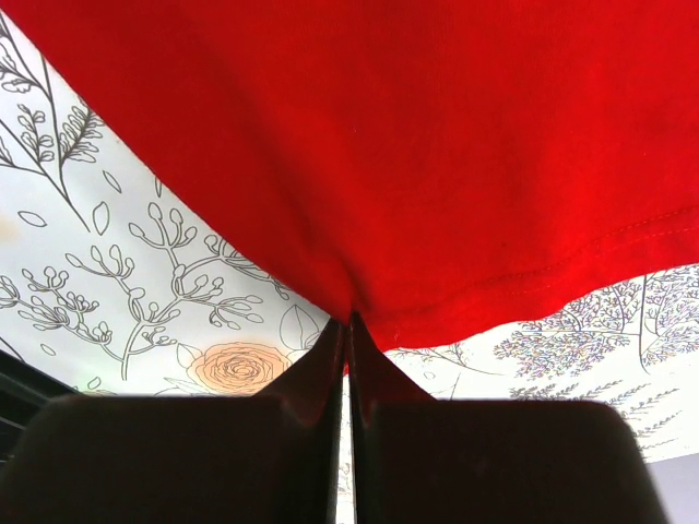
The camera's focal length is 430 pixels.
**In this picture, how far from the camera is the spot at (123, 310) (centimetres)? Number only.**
13.9

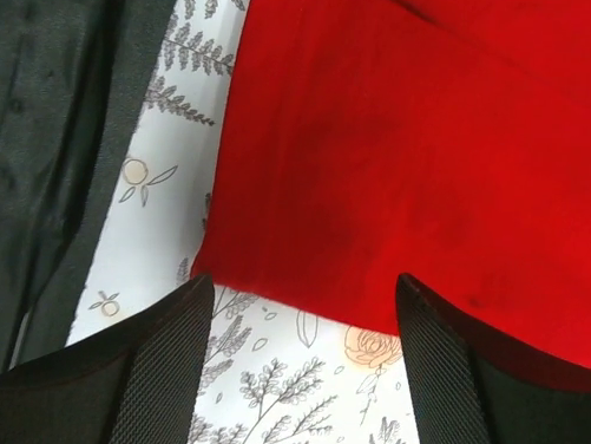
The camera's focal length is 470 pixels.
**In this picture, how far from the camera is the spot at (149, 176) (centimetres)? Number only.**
15.8

